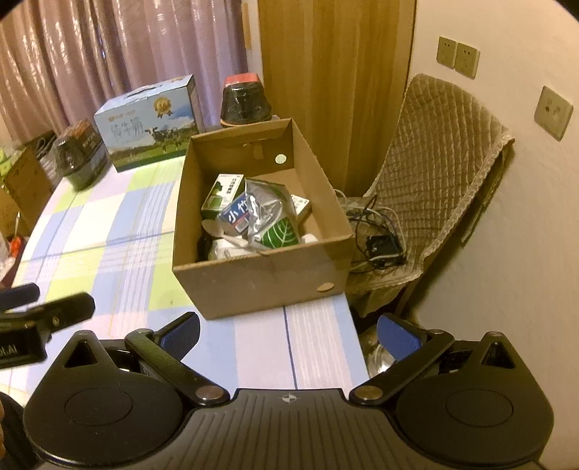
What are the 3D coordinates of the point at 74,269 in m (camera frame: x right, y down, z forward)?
(-0.467, 0.041, 0.454)

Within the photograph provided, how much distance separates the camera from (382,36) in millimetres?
619

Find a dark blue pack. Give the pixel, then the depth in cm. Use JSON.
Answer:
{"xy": [237, 215], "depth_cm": 45.3}

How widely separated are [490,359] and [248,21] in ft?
3.92

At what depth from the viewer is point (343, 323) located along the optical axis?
37.0 centimetres

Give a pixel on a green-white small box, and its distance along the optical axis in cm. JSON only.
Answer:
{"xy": [221, 190], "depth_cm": 51.7}

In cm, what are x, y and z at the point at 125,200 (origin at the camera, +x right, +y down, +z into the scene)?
(-40.7, -12.6, 58.1)

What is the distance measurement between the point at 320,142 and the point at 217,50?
91.2 centimetres

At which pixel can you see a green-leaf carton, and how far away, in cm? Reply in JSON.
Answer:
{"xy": [284, 233], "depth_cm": 38.9}

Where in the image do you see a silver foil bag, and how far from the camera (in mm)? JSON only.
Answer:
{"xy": [266, 213], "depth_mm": 410}

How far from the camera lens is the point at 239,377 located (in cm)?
32.8

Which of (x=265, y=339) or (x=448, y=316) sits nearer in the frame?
(x=265, y=339)

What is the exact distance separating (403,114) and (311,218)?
0.56m

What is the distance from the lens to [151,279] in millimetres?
435

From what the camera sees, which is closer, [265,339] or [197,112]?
[265,339]

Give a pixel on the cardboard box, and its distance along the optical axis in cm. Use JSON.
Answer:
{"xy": [261, 286], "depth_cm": 33.6}

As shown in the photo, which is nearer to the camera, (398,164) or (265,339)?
(265,339)

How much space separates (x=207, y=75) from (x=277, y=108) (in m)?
0.86

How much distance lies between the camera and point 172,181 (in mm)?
608

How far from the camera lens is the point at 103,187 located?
24.61 inches

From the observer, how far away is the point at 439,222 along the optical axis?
2.197 ft

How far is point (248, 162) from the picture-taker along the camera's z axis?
0.56 meters
